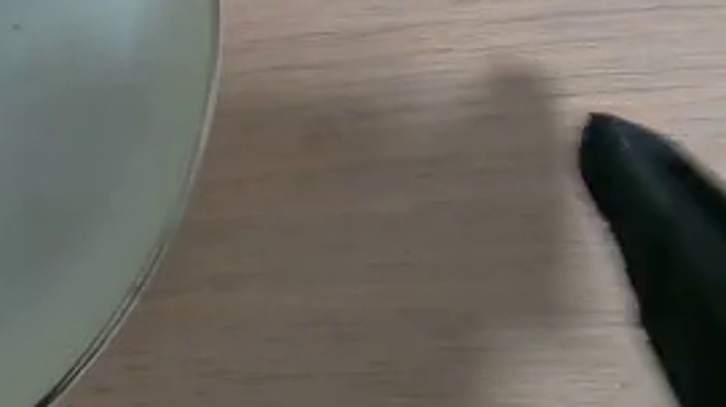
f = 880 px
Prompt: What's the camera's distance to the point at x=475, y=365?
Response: I'd say 0.149 m.

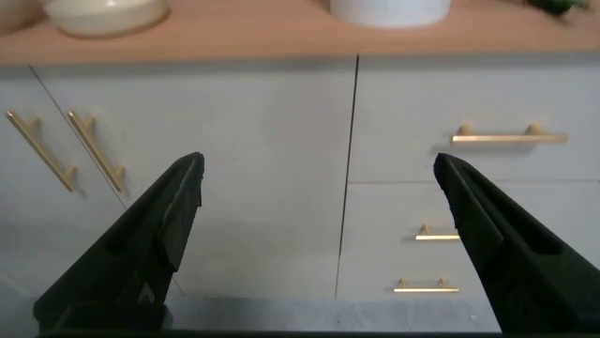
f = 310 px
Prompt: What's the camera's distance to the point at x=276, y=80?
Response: I'd say 0.320 m.

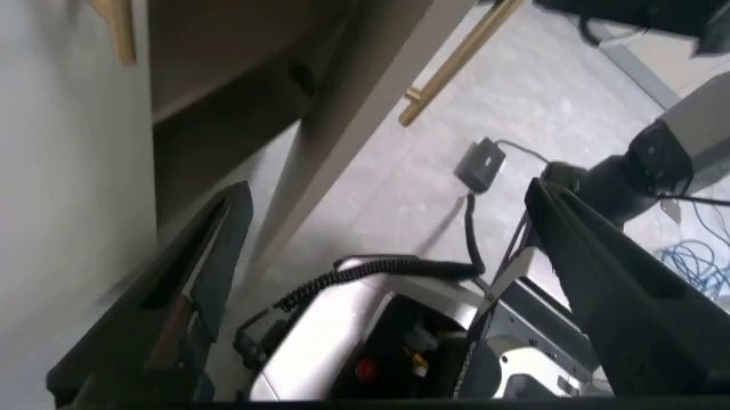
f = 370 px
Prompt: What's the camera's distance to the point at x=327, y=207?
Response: I'd say 0.825 m.

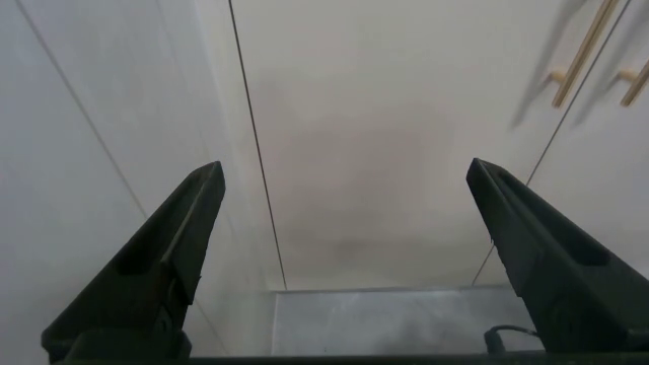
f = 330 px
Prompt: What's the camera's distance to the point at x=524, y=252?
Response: I'd say 0.094 m.

